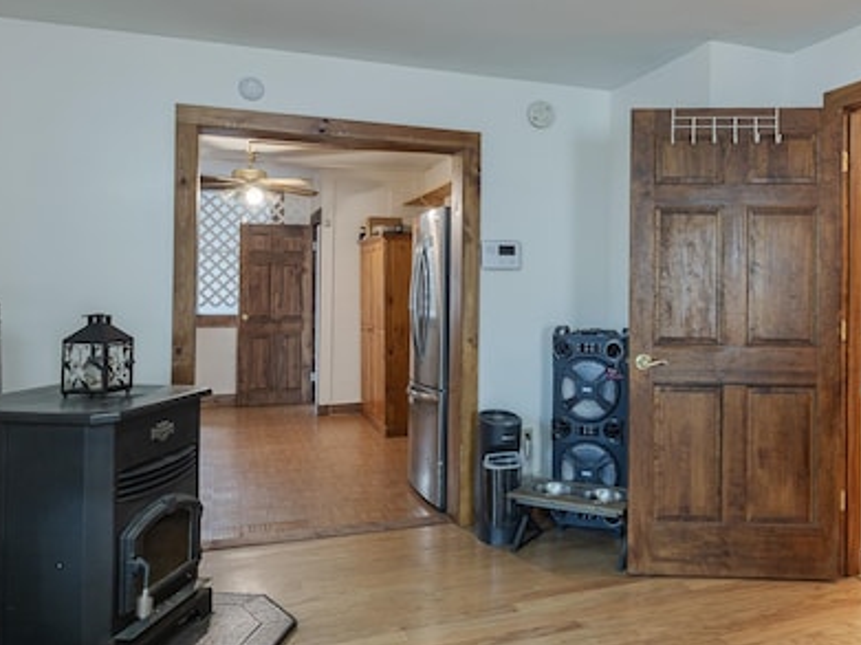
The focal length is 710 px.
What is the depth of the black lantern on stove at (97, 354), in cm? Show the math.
Opposite edges: (97, 313), (97, 394)
Actual size ≈ 27.5 cm
Size in pixels = 394 - 313 = 81 px
Distance = focal length · actual size / size in pixels = 710 · 27.5 / 81 = 241.0 cm
